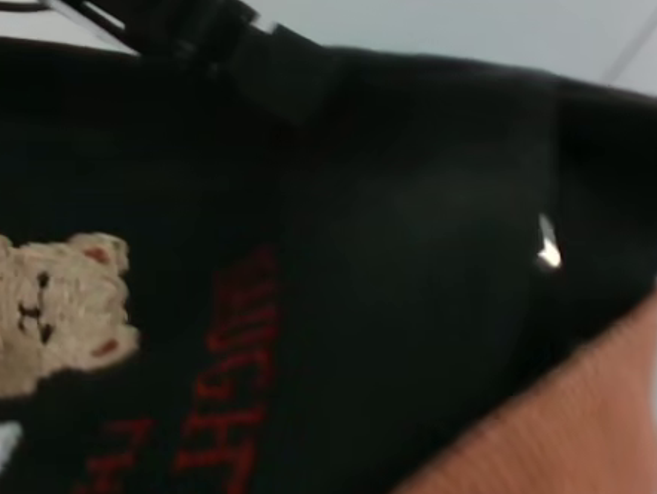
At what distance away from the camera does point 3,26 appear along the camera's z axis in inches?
29.59

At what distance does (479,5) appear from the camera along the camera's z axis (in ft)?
2.410

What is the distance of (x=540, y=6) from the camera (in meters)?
0.709

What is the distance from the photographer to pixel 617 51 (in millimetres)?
662

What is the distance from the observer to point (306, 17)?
31.80 inches

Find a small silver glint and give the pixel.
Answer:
[546, 247]

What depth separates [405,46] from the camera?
2.444 feet

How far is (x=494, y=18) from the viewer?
721 mm
